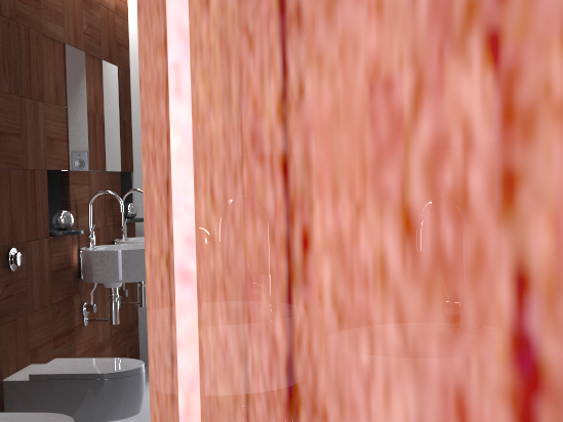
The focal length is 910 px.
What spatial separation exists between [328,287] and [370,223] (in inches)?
1.7

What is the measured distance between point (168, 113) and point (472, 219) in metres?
0.32

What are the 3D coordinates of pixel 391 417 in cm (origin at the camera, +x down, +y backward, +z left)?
(6, -27, -3)

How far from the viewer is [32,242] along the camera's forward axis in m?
3.37

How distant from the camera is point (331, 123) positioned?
0.30m

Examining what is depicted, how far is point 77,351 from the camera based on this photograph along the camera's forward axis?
337cm

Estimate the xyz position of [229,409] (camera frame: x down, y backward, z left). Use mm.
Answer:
(95, -433, 25)

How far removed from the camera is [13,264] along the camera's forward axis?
3.38 meters

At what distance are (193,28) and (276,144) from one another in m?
0.16

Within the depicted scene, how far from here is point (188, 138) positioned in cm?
50

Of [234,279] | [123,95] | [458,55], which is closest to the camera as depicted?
[458,55]

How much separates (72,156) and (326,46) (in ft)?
10.3

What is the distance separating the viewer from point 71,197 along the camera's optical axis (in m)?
3.35

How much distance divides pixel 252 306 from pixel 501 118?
20 cm

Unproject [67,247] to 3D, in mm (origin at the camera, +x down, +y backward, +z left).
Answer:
(134, -3360, 786)

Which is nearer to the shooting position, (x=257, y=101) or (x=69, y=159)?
(x=257, y=101)

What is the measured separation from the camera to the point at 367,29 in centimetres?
27

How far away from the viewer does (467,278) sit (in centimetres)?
22

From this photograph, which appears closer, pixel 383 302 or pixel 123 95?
pixel 383 302

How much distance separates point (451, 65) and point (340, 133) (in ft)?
0.24

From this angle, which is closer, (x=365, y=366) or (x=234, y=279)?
(x=365, y=366)

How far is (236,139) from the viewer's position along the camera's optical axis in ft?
1.33

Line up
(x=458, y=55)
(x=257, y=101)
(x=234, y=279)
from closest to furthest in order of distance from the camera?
(x=458, y=55), (x=257, y=101), (x=234, y=279)
